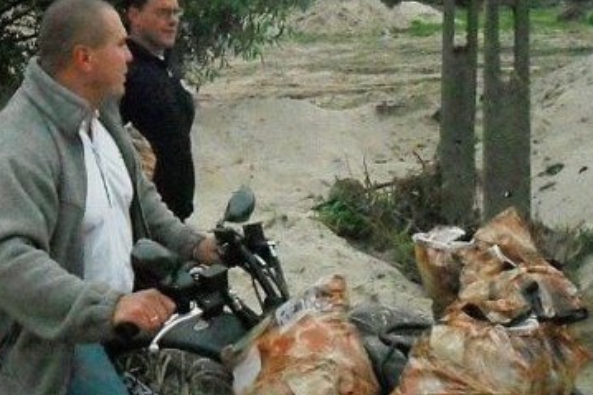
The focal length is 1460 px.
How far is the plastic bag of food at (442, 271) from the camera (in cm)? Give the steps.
Endpoints: (441, 225), (441, 316)
True size ~ 20.9 cm
Size in the image = 316 - 225 = 91 px
Distance = focal length * true size / size in the image = 1460 * 20.9 / 91 = 335.3 cm
